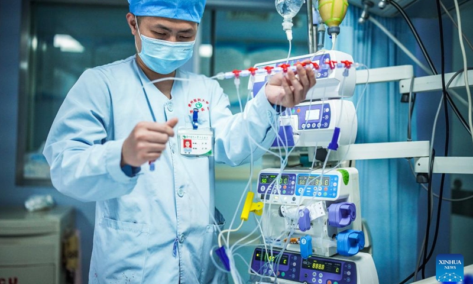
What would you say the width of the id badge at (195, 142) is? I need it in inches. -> 3.4 in.
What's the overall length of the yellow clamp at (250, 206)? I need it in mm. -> 72 mm.
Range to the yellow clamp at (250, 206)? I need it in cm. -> 132.9 cm.
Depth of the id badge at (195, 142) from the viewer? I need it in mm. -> 1299 mm.
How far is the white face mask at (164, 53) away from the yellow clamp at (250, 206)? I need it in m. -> 0.475 m.
